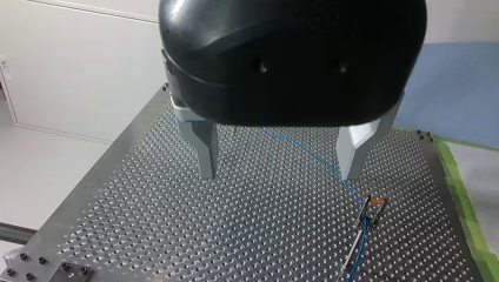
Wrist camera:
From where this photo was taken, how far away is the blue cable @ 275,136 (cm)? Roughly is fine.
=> The blue cable @ 275,136 sits about 95 cm away.
